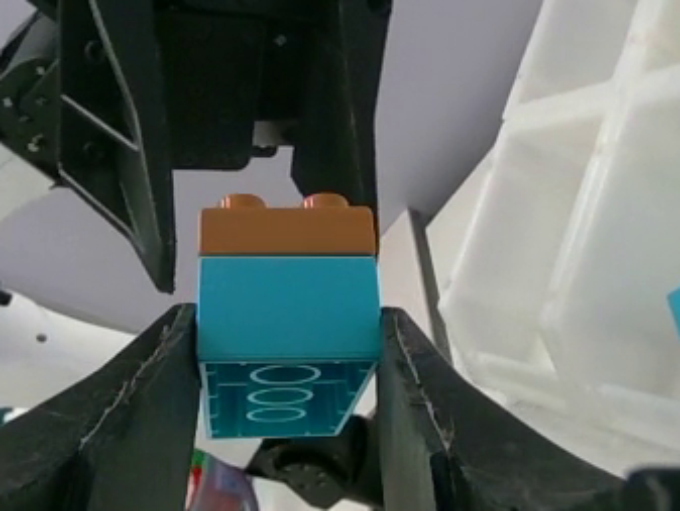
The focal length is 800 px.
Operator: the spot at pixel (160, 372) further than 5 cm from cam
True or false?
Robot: True
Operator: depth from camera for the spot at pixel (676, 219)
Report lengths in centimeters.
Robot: About 45.0 cm
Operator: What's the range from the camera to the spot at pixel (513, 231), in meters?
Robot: About 0.549 m
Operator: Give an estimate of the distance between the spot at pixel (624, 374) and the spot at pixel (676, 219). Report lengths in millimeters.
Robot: About 93 mm
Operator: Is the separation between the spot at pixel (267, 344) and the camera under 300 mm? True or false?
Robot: True
